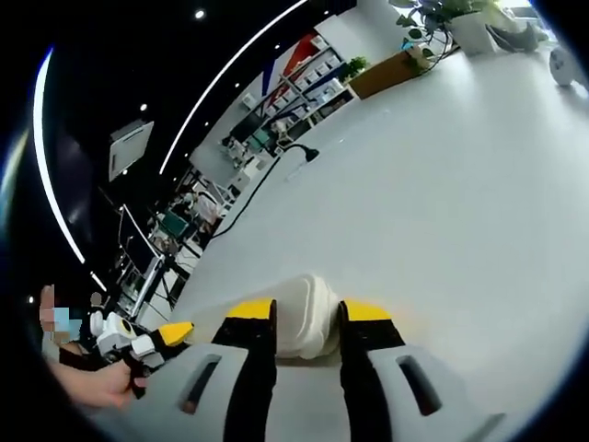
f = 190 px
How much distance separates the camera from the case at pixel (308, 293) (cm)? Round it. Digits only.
11
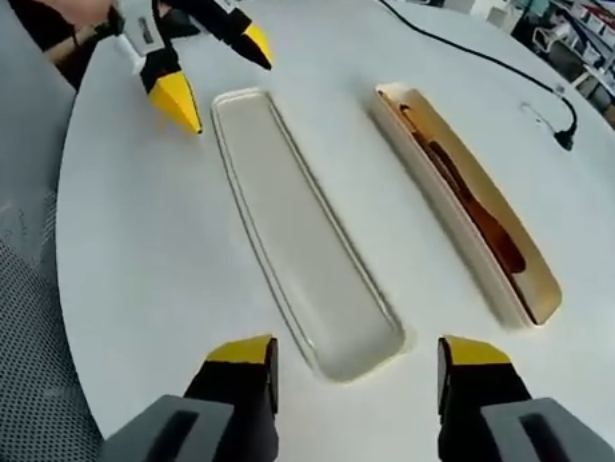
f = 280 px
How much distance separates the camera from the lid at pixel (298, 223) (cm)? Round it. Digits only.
18
